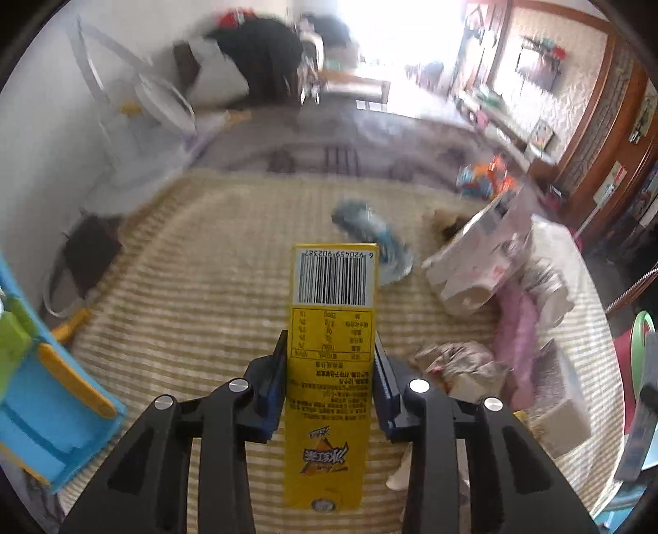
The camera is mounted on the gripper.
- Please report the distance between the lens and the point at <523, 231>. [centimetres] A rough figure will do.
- 21 cm from the camera.
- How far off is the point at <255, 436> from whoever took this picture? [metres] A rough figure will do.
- That's 0.06 m.
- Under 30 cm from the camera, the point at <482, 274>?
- yes
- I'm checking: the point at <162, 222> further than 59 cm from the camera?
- no
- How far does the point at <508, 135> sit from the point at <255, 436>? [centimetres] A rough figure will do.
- Straight line: 314 cm.
